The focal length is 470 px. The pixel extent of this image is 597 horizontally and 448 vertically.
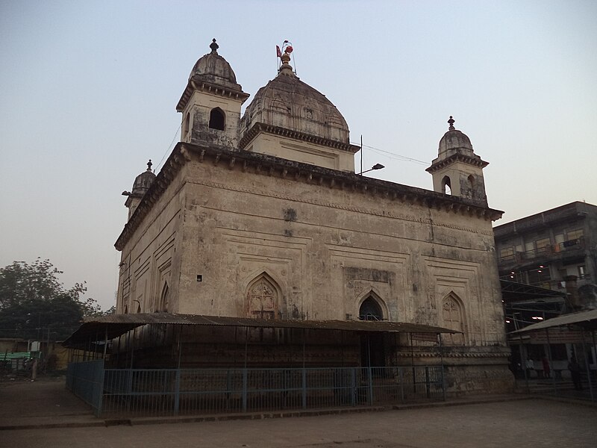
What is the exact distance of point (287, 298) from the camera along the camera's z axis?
15.1m

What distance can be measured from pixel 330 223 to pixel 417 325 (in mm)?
4524

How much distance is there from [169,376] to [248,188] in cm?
620

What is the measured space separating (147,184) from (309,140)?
1074cm

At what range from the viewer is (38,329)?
41.7 meters

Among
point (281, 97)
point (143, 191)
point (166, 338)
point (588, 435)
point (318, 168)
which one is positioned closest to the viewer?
point (588, 435)

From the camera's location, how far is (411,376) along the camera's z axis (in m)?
16.4

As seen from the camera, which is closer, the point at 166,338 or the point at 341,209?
the point at 166,338

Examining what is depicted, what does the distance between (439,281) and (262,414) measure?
9.94 metres

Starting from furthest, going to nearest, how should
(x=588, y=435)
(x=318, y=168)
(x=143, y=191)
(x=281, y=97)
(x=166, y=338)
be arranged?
1. (x=143, y=191)
2. (x=281, y=97)
3. (x=318, y=168)
4. (x=166, y=338)
5. (x=588, y=435)

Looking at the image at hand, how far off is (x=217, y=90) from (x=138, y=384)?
9.74m

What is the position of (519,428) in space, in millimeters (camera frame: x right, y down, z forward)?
(4732, 4381, 10141)

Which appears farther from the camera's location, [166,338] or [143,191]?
[143,191]

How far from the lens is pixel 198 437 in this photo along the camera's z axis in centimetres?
861

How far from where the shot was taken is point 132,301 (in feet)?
72.5

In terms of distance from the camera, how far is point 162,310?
51.8 ft

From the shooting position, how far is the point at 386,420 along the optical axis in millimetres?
11359

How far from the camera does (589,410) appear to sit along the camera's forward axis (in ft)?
44.0

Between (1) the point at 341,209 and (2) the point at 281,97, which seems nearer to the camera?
(1) the point at 341,209

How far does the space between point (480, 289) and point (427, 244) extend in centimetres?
330

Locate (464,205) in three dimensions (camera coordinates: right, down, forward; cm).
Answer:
(703, -77, 2008)

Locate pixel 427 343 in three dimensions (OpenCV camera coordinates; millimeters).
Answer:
(4713, 4385, 17359)

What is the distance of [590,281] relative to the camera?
31250 millimetres
